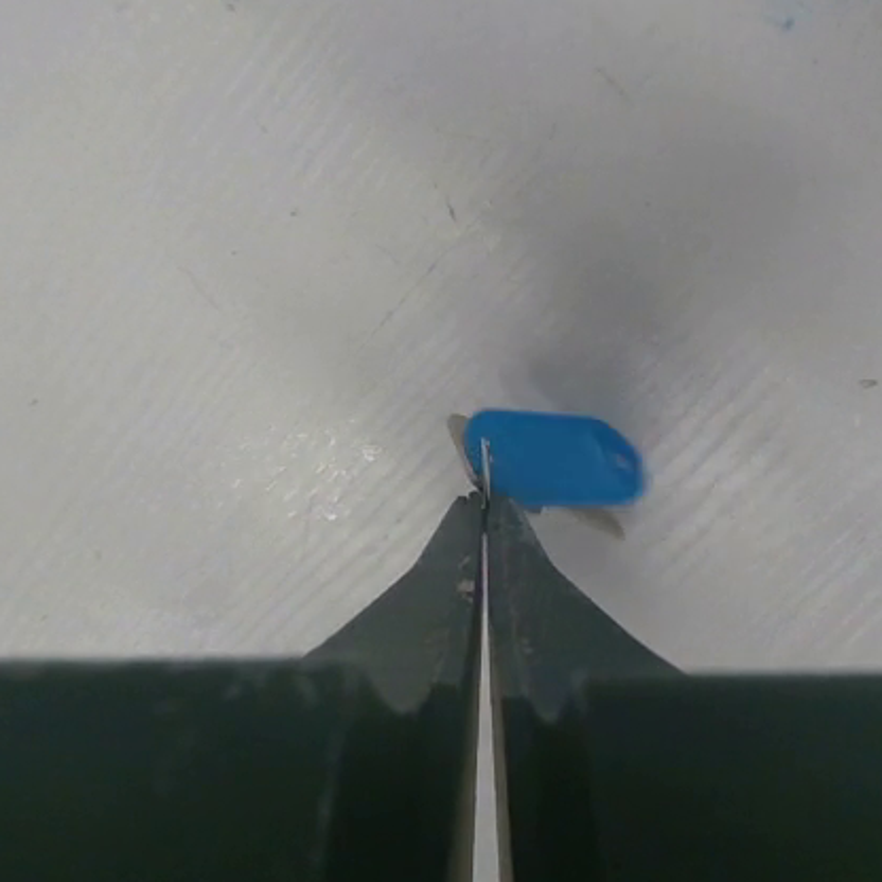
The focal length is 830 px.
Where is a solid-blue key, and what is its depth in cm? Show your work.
Position in the image: (554, 456)
Edge pixels: (449, 432), (645, 487)
Size in the image = sqrt((645 - 449)^2 + (487 - 432)^2) = 204 px
Real size ≈ 4.6 cm
Depth = focal length * real size / size in the image = 830 * 4.6 / 204 = 18.7 cm
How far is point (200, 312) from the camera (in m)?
0.190
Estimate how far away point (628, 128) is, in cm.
17.5
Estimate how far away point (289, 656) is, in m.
0.199
